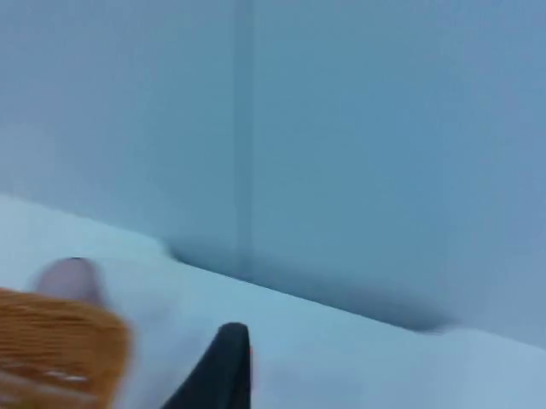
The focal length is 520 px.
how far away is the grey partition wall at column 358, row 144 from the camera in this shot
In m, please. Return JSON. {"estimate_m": 0.508}
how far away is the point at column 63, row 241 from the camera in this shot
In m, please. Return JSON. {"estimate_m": 0.744}
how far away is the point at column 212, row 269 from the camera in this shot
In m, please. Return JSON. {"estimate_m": 0.760}
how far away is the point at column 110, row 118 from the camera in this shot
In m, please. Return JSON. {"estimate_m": 0.597}
